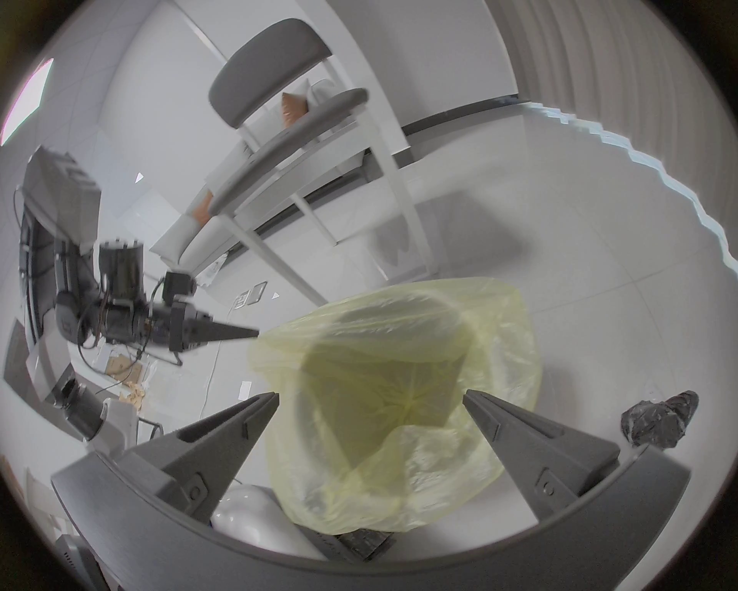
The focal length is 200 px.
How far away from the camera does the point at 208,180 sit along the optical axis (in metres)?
1.476

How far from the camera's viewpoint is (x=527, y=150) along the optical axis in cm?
63.1

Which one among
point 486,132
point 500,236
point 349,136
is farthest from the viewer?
point 486,132

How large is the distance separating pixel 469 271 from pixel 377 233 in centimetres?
40.5

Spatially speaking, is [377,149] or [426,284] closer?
[426,284]

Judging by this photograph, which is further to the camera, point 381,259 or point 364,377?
point 381,259

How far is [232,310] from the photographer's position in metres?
1.060

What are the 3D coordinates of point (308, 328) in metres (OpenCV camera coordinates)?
(-0.078, 0.041, 0.254)

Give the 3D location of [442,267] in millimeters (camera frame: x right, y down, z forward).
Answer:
(202, -78, 520)

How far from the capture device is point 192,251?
5.337ft

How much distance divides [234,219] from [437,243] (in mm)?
538

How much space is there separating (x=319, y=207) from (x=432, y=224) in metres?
0.924

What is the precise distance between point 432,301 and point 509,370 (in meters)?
0.102

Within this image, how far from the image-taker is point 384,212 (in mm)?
824

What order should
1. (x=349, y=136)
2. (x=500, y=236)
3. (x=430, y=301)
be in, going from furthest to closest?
1. (x=500, y=236)
2. (x=349, y=136)
3. (x=430, y=301)

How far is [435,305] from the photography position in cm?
20.7

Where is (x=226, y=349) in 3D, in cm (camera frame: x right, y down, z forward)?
(-71.2, 26.8, 85.1)

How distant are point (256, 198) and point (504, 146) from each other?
112.5 centimetres

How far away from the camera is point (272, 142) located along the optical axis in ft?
0.825

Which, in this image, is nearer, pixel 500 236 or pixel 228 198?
pixel 228 198

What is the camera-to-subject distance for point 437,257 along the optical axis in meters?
0.547

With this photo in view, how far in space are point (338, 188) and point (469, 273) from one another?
1.201 metres

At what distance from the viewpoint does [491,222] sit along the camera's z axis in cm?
51.9
